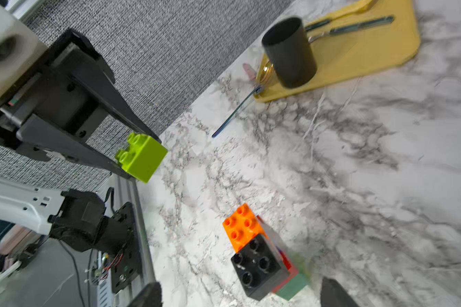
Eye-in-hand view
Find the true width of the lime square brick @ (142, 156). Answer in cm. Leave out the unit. 3.1
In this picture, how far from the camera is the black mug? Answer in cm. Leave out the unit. 42.9
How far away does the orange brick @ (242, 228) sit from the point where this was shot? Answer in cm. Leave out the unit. 22.2
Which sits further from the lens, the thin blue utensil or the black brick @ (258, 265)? thin blue utensil
